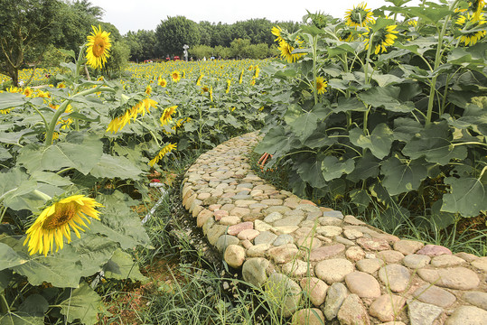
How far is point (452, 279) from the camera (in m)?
1.251
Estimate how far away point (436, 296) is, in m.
1.165
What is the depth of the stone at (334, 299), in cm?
124.8
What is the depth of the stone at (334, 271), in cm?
139.6
